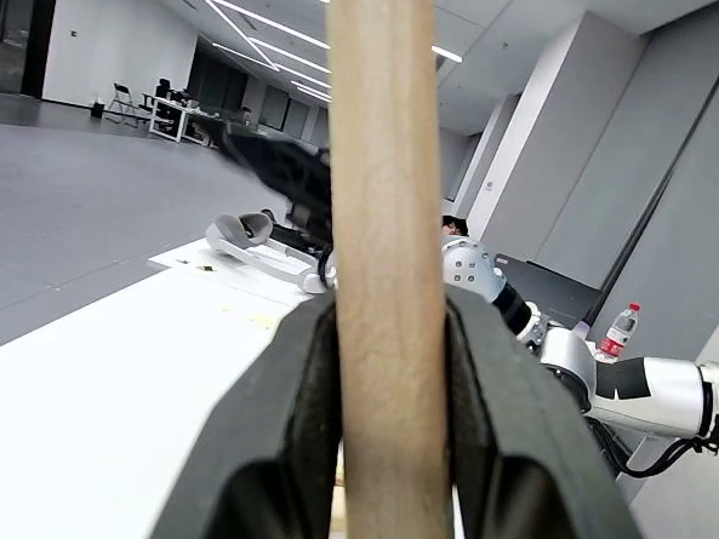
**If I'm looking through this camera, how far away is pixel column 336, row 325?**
7.9 centimetres

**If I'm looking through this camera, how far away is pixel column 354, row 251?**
7.4 centimetres

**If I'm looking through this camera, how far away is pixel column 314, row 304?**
8.2 centimetres

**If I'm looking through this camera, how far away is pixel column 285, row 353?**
6.7 centimetres

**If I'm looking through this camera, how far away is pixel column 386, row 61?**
7.7 centimetres

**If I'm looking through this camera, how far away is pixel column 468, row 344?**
6.8 centimetres

